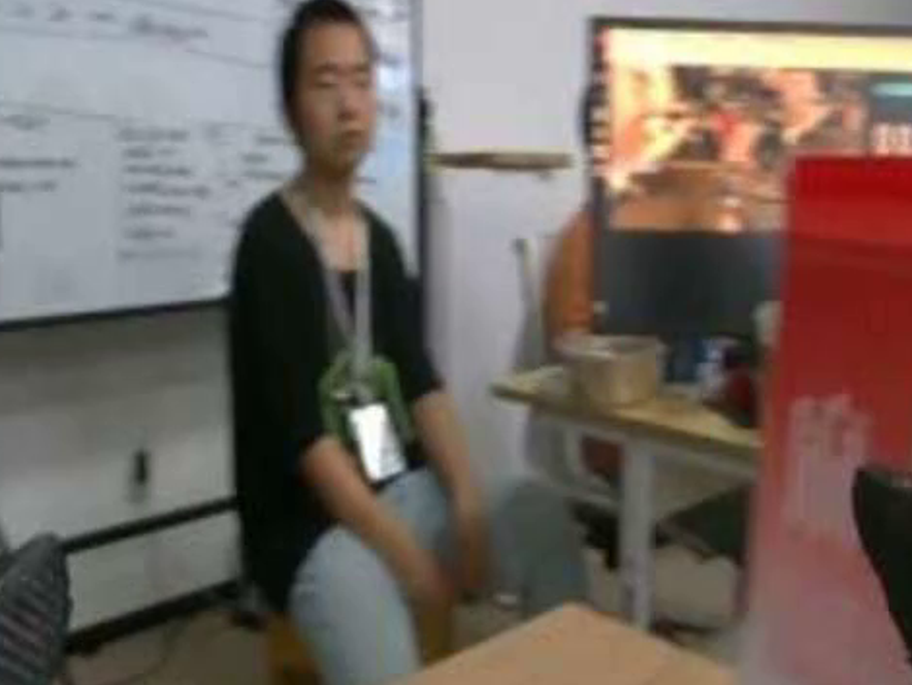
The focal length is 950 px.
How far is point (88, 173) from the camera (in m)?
2.29
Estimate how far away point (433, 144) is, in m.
3.08
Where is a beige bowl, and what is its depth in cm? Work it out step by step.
Location: (612, 365)
Opposite edges: (569, 371), (662, 371)
Size in the image = 662 − 569 = 93 px
Actual size ≈ 15.4 cm
Depth = focal length × actual size / size in the image = 950 × 15.4 / 93 = 157.3 cm
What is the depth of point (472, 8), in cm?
311.1
